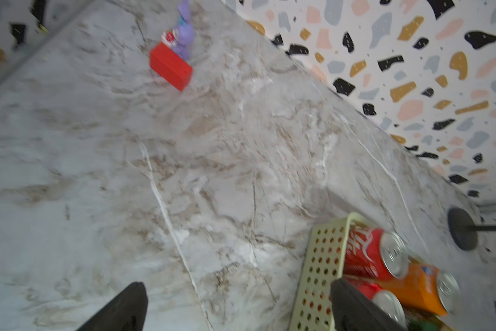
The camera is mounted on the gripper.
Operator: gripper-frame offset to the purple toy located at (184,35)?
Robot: 8.0 cm to the left, 13.8 cm up, 28.8 cm forward
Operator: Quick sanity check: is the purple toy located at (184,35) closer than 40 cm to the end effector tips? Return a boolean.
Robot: True
